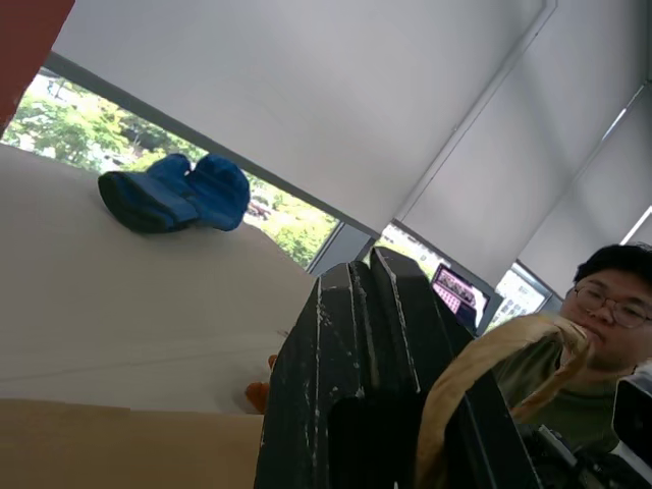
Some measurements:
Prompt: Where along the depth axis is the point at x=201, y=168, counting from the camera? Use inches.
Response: Somewhere near 25.5 inches.

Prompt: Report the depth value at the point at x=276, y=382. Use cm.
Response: 6.2 centimeters.

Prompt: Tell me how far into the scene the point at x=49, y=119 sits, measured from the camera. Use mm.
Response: It's about 811 millimeters away.

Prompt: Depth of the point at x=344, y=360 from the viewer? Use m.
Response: Around 0.061 meters.

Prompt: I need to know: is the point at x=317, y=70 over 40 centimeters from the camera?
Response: Yes.

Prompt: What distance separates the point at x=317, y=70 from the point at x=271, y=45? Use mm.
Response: Approximately 138 millimeters.

